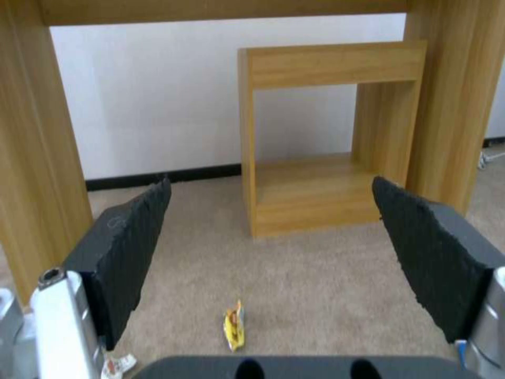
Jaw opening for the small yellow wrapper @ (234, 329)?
roughly 49mm

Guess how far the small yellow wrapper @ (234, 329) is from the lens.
Approximately 588mm.

